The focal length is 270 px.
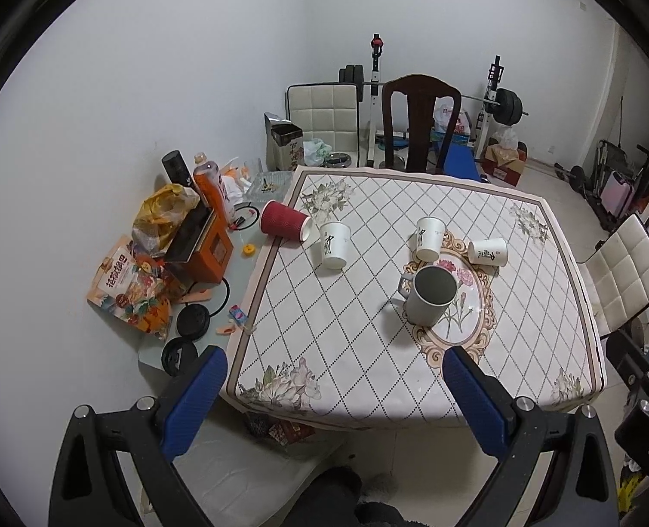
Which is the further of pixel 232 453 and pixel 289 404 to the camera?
pixel 232 453

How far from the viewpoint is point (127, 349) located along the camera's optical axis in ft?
1.533

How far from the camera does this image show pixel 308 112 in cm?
132.1

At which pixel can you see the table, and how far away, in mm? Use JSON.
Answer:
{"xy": [352, 366], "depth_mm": 449}

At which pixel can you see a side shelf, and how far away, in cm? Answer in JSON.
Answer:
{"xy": [236, 271], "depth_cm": 60.6}

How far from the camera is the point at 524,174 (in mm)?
1981

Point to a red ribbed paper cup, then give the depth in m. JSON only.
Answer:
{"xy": [285, 226], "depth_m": 0.599}

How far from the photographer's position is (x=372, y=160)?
203.3 centimetres

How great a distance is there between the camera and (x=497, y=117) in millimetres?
1572

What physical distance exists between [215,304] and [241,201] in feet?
1.104

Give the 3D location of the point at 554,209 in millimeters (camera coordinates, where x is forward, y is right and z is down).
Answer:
(1664, 2053, -503)

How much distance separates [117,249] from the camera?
1.428ft

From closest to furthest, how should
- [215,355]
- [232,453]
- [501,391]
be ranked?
[501,391] < [215,355] < [232,453]

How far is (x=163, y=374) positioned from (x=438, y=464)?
107.9cm

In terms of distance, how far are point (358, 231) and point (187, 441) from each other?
1.997ft

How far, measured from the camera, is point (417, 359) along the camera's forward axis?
1.455 feet

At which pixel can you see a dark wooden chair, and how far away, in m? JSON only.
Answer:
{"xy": [419, 121], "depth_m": 1.141}

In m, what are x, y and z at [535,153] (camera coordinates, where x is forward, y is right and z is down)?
(1.953, 2.214, -1.197)

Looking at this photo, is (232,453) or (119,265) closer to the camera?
(119,265)

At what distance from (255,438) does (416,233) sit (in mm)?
698

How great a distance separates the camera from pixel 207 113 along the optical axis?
670mm

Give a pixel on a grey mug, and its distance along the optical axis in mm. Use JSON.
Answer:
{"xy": [428, 295], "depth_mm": 433}
